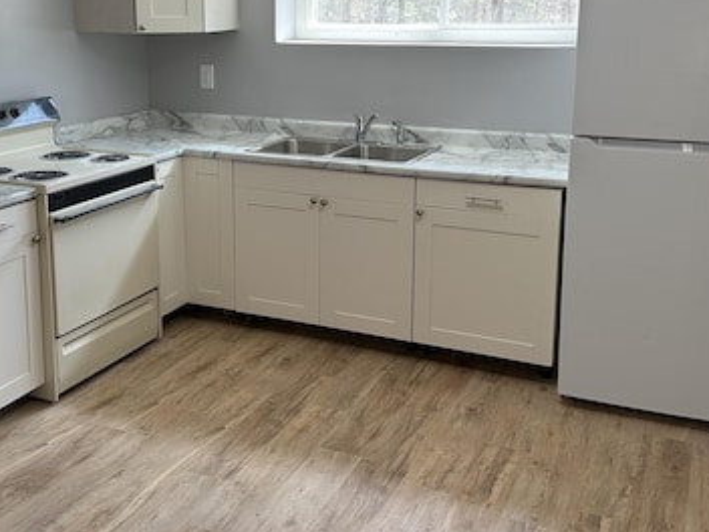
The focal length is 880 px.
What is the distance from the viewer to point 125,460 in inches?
120

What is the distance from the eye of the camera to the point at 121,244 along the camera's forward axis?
366 centimetres

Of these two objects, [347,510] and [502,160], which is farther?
[502,160]

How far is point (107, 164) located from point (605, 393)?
7.06 ft

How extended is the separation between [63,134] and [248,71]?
3.27 feet

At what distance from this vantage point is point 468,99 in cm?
405

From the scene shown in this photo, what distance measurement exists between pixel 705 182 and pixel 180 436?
2.03m

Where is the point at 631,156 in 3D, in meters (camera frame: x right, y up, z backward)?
(0.96, 0.39, -3.14)

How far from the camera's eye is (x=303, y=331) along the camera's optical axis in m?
4.19

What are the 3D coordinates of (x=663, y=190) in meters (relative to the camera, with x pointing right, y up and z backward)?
(1.06, 0.27, -3.13)

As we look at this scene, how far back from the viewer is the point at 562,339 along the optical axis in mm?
3428

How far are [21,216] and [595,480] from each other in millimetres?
2162

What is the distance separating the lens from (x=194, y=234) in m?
4.16

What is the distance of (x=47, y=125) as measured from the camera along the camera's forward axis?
3917 mm

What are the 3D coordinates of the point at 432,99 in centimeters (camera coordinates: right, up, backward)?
(36, 78, -413)

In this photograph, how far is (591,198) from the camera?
323 centimetres

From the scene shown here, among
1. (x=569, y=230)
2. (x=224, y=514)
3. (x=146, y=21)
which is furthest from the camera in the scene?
(x=146, y=21)

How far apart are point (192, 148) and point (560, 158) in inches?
65.0

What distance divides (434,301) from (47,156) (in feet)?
5.86

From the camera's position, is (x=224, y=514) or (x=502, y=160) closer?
(x=224, y=514)

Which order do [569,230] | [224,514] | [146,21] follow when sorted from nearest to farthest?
[224,514], [569,230], [146,21]

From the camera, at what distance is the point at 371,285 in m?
3.87

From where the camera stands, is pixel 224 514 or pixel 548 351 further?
pixel 548 351
